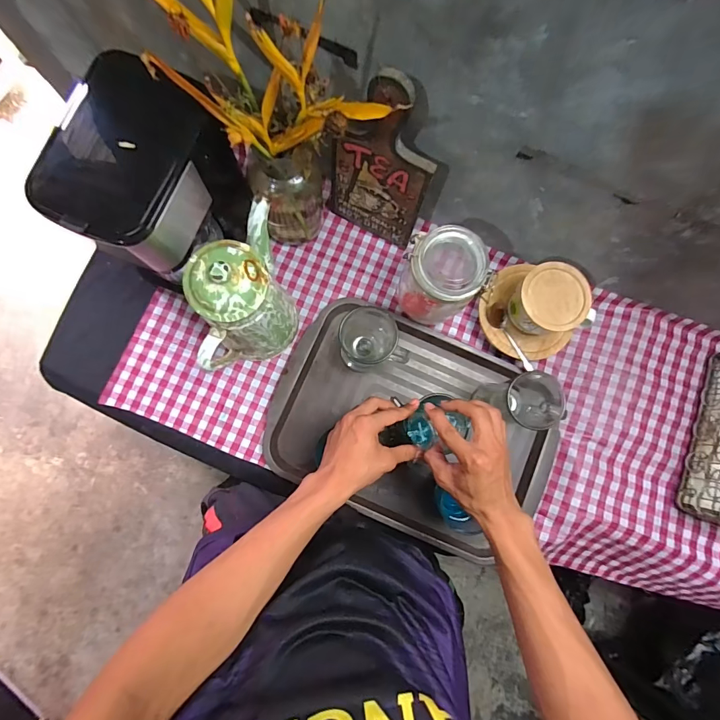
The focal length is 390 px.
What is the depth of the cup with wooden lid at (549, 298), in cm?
57.6
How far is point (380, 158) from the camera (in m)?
0.50
